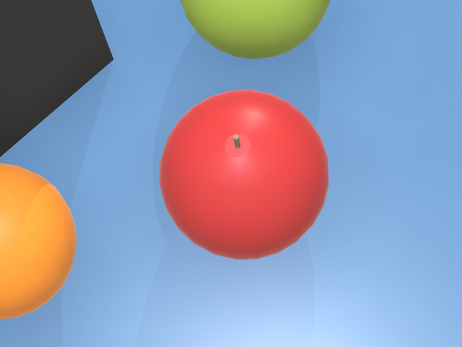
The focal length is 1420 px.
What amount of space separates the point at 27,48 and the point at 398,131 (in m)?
0.190

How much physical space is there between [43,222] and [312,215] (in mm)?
124

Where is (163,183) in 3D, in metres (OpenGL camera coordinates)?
(-0.032, -0.005, -0.665)

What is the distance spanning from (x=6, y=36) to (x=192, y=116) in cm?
9.3

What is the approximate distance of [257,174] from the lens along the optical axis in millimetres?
640

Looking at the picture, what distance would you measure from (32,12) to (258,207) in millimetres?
137

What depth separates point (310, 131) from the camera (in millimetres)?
663

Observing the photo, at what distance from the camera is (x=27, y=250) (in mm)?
649

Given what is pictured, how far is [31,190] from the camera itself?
661 mm

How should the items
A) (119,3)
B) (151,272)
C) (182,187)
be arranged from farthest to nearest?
(119,3), (151,272), (182,187)

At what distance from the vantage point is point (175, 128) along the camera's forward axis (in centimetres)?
67.0

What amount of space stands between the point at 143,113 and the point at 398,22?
0.462 ft

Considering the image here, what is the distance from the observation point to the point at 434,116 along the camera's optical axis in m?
0.721

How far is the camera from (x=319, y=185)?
659 millimetres

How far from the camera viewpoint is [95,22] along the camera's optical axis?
2.313ft

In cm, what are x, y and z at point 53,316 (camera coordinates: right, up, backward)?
(-8.8, -7.0, -70.1)

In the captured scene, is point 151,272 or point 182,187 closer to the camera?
point 182,187

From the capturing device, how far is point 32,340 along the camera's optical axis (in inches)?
27.45

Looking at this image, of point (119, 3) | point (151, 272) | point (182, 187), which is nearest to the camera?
point (182, 187)

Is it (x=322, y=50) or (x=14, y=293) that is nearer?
(x=14, y=293)

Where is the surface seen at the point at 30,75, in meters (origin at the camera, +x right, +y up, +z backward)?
(-0.098, 0.048, -0.696)

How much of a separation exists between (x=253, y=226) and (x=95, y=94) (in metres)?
0.141
